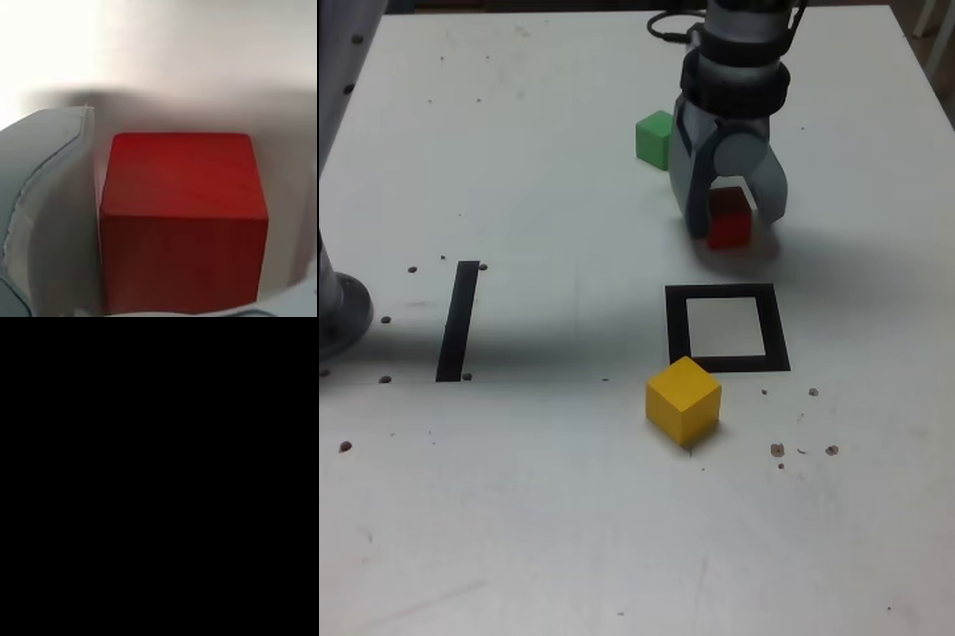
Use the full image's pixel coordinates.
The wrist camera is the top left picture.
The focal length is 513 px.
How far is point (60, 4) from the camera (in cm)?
13.6
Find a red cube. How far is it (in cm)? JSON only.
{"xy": [183, 225], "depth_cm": 11.5}
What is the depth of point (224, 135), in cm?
14.8
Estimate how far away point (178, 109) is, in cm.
14.8
